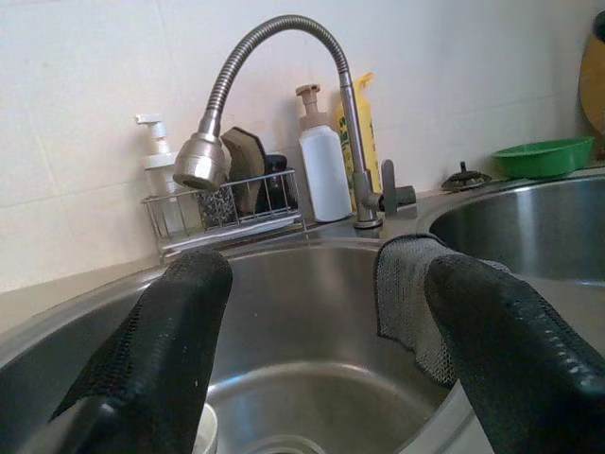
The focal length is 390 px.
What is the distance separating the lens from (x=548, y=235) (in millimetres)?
548

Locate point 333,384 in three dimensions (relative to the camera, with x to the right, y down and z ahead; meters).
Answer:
(0.033, 0.187, 0.456)

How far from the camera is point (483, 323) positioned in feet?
0.248

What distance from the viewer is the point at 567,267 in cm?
54.2

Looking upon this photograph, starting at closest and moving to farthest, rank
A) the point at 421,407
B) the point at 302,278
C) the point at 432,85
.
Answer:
the point at 421,407, the point at 302,278, the point at 432,85

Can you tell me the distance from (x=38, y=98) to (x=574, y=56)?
90.1 cm

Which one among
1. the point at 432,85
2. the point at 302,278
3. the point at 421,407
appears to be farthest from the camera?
the point at 432,85

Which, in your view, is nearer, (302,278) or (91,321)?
(91,321)

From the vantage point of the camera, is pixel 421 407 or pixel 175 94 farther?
pixel 175 94

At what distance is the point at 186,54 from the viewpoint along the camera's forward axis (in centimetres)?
53.2

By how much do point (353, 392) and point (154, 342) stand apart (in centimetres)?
42.2

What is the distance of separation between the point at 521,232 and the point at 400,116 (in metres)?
0.255

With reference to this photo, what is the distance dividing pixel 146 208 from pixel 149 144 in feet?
0.284

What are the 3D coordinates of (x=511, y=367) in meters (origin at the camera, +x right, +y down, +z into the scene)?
(0.036, 0.025, 0.067)

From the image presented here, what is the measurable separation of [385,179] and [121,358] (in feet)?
1.406

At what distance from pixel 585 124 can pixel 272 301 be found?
70.2cm

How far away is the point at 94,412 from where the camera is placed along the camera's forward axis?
5.6cm

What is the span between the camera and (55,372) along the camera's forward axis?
349 millimetres

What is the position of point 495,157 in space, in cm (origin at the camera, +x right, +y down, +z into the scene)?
(31.3, -11.4, 62.7)

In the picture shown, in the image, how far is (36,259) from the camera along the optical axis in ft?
1.746

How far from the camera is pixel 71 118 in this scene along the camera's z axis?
512 mm

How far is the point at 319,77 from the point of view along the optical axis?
584 millimetres

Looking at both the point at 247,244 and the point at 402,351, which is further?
the point at 247,244
